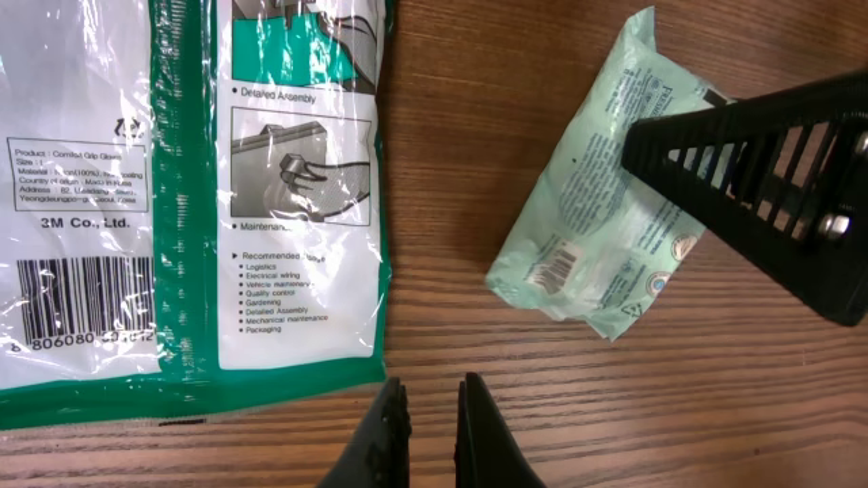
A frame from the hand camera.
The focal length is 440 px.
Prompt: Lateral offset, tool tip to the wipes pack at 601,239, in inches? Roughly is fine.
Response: Looks like 3 inches to the right.

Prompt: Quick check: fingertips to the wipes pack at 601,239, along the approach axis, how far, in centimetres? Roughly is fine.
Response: 10 centimetres along the approach axis.

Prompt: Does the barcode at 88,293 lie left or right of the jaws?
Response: Left for the barcode at 88,293.

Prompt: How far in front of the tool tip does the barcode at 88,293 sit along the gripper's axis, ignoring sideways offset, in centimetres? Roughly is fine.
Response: It's 5 centimetres.

